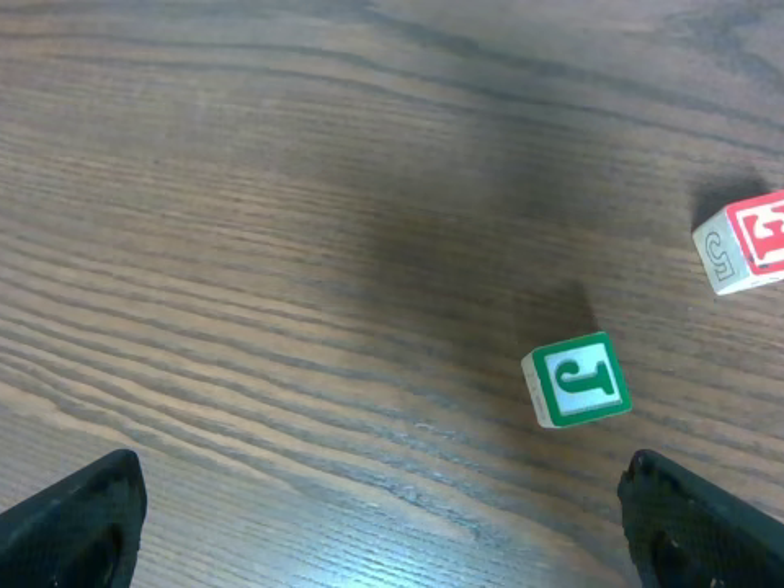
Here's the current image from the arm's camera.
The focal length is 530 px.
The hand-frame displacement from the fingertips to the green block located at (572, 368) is 7 centimetres to the right, 4 centimetres down and 9 centimetres forward.
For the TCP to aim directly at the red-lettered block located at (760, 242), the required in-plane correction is 14 centimetres to the right and 0 centimetres up.
